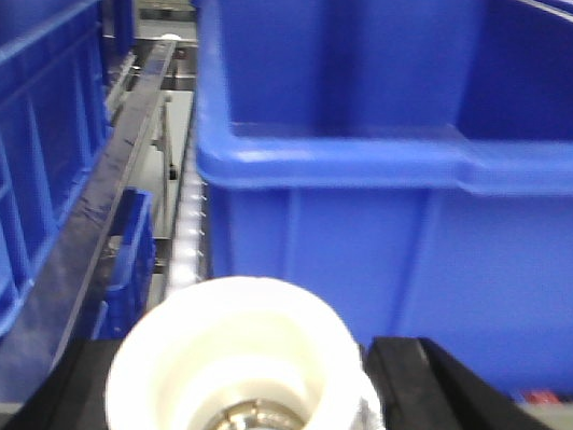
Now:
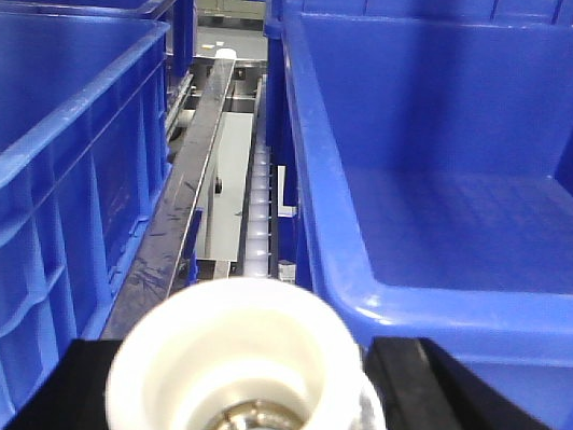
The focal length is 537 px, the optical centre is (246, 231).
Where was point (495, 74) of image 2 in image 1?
[396, 33]
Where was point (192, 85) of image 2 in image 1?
[135, 65]
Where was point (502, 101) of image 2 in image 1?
[404, 58]
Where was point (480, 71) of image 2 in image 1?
[383, 31]
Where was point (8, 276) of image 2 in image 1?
out of view
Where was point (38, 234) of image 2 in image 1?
out of view
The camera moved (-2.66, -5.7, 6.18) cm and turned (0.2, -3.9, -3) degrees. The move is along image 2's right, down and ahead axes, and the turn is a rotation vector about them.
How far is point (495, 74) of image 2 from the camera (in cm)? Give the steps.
In image 1: (396, 33)
Lens distortion: small
Without the rotation = (396, 33) rotated by (-0.2, 3.9, 3) degrees = (446, 40)
Shift in x = 446 − 495 = -49 px
Pixels from centre = 446 − 246 = 200 px
Depth = (focal length × move right − pixels from centre × move ahead) / shift = (537 × (-2.66) − 200 × 6.18) / (-49) = (-1428.42 − 1236) / (-49) = -2664.42 / (-49) = 54.4 cm
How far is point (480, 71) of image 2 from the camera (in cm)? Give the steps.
In image 1: (383, 31)
Lens distortion: small
Without the rotation = (383, 31) rotated by (-0.2, 3.9, 3) degrees = (433, 38)
Shift in x = 433 − 480 = -47 px
Pixels from centre = 433 − 246 = 187 px
Depth = (focal length × move right − pixels from centre × move ahead) / shift = (537 × (-2.66) − 187 × 6.18) / (-47) = (-1428.42 − 1155.66) / (-47) = -2584.08 / (-47) = 55.0 cm
